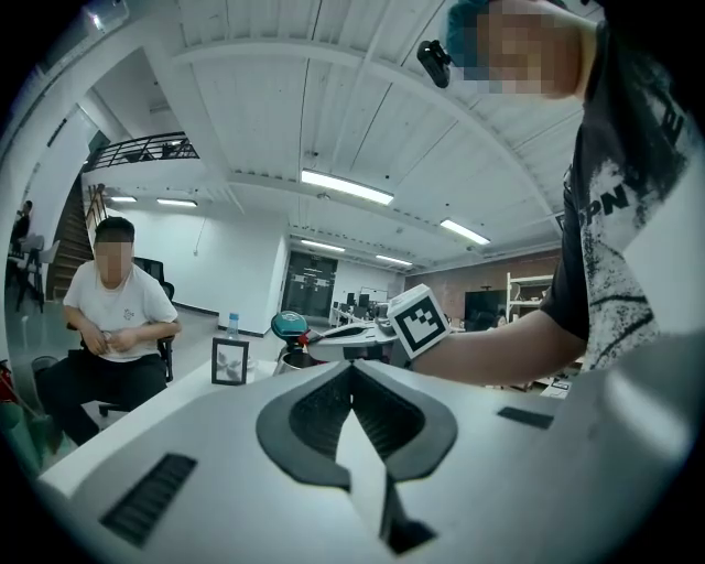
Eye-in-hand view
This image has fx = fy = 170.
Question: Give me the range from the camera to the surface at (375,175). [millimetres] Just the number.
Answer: 2149

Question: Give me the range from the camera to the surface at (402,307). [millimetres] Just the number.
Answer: 192

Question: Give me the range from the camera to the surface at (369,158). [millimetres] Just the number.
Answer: 1840

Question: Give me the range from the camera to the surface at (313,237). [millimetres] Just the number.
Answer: 4369

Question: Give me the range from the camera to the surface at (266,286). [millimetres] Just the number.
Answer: 3414

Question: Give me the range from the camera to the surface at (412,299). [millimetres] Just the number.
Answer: 193

